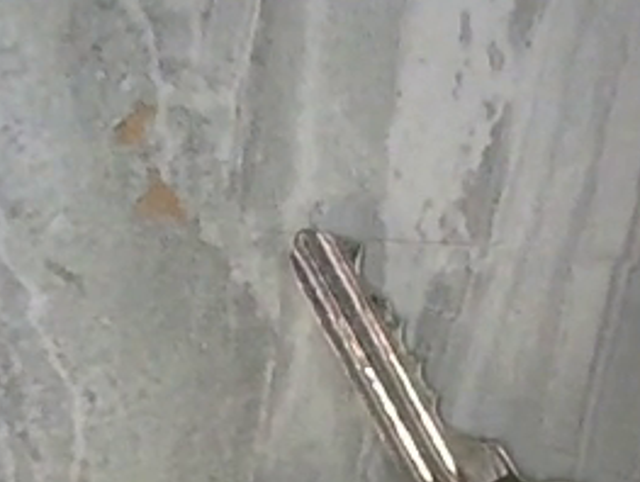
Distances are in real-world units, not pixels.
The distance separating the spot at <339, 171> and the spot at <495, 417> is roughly 3cm.
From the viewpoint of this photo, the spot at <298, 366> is 10cm away.
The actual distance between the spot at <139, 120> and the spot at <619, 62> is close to 5cm.
